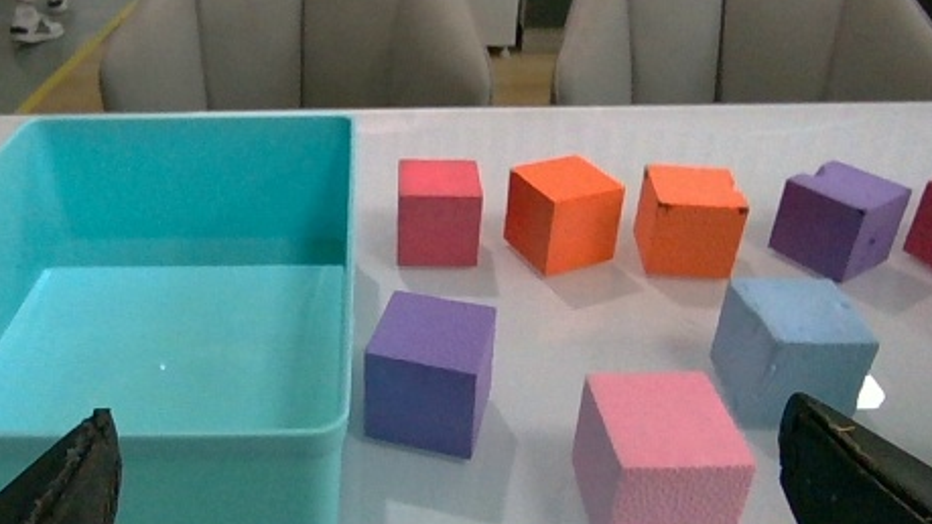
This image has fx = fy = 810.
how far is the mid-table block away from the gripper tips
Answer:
38.9 cm
